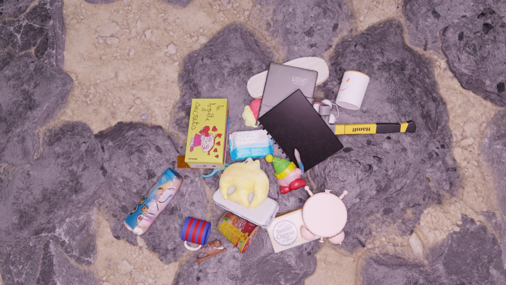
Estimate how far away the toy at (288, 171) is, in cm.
114.0
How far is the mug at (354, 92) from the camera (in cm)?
116.6
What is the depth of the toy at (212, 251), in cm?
117.0
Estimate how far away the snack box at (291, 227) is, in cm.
114.6
